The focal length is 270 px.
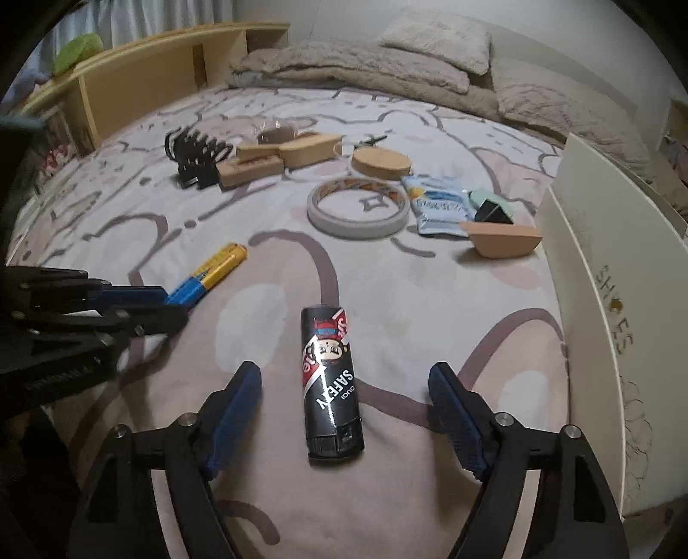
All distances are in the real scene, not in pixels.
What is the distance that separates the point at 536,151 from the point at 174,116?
3.030 ft

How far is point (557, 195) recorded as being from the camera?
0.19 meters

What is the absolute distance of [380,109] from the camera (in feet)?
1.57

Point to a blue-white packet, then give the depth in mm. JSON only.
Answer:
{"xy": [439, 204], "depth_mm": 218}

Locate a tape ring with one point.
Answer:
[357, 209]

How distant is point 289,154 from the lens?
26.7 cm

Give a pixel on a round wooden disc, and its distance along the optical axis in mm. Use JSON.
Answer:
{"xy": [381, 161], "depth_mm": 255}

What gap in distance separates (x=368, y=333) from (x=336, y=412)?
0.05 metres

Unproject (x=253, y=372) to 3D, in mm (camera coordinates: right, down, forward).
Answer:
(-41, 33, 108)

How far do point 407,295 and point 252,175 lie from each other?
217 mm

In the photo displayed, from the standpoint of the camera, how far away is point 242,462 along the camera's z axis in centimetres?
9.9

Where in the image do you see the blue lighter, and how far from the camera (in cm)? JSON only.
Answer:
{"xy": [211, 275], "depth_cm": 16.1}

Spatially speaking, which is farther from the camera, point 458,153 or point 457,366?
point 458,153

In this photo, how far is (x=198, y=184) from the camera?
0.26 m

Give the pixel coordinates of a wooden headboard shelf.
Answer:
[142, 69]

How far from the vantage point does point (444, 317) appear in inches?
6.03

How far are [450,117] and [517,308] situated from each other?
54.1 centimetres

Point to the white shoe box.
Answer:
(602, 280)

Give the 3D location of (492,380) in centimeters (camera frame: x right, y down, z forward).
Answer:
(8.0, 4.6, 12.5)

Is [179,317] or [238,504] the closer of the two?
[238,504]

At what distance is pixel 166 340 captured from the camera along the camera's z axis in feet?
0.44

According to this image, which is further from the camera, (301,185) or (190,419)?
(301,185)

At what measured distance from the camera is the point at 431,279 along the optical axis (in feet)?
0.57
